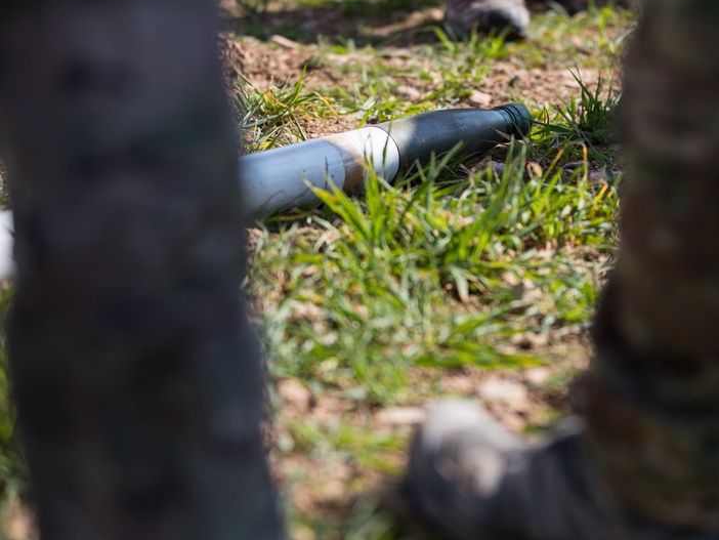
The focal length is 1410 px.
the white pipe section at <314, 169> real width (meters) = 0.09
